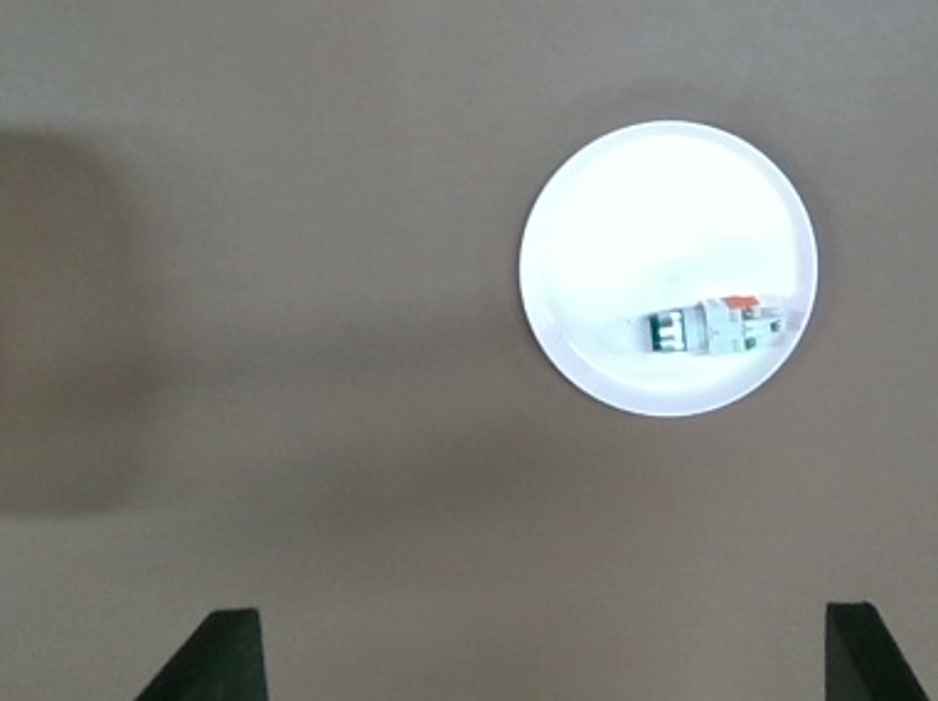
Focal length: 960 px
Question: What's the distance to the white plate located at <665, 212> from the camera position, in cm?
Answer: 60

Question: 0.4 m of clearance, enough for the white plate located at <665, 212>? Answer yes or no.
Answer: yes

